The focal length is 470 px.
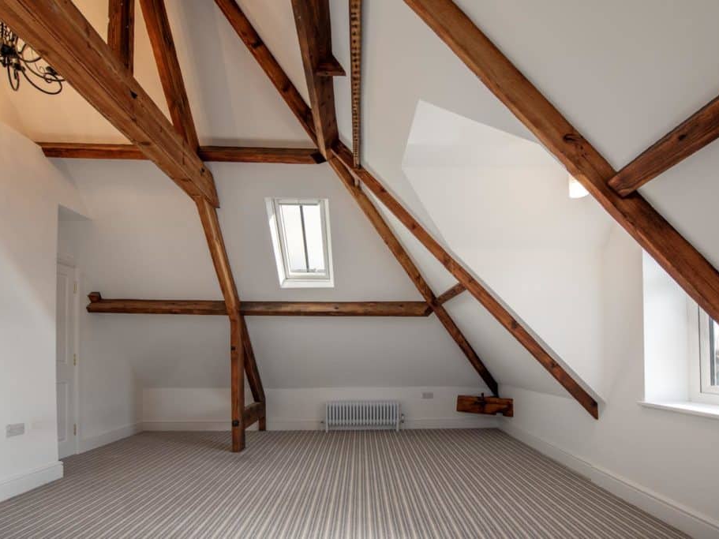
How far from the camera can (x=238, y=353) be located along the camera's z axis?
5.33 m

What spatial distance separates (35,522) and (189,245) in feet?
8.94

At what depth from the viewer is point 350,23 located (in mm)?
2097

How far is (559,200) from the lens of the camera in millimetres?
3208

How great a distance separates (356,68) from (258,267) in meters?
3.22

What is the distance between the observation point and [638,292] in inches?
126

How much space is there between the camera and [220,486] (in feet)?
13.0

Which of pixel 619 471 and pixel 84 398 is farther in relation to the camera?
pixel 84 398

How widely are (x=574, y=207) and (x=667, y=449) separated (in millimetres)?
1664

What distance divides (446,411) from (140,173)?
15.4 feet

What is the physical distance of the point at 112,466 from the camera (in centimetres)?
464

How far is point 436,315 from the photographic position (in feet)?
18.0

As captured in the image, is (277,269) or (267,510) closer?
(267,510)

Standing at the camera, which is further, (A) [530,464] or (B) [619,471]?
(A) [530,464]

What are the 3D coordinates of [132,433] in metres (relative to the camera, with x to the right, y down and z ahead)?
(-2.87, 2.09, 6.13)

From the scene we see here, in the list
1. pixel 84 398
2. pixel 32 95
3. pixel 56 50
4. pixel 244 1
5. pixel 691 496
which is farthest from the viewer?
pixel 84 398

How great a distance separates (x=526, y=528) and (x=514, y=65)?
2735 millimetres

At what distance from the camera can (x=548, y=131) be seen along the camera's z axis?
1.66m

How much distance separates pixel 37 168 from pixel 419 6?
13.4 ft

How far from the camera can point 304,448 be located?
5.26 m

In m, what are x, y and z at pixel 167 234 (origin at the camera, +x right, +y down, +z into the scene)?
(-2.00, -0.36, 5.03)

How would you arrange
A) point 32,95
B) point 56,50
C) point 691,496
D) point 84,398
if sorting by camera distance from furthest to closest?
point 84,398 → point 32,95 → point 691,496 → point 56,50

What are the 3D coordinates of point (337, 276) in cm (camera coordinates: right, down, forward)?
(-25, 8, 535)
